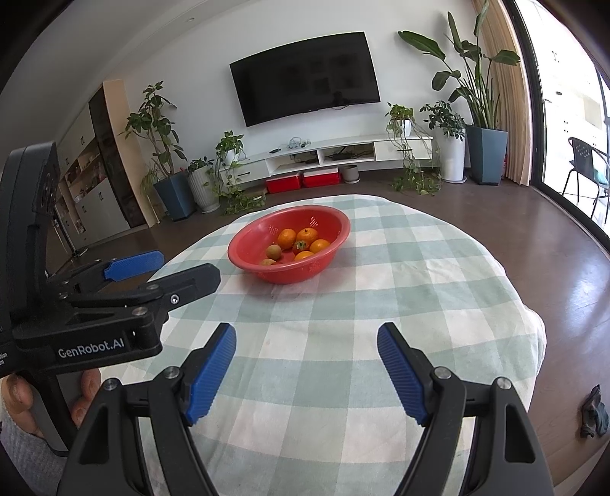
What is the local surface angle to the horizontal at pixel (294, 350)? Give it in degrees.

0 degrees

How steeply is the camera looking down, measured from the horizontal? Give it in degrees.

31 degrees

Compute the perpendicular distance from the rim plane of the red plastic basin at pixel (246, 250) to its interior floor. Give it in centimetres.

6 centimeters

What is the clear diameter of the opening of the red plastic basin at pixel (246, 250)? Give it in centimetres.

18 centimeters

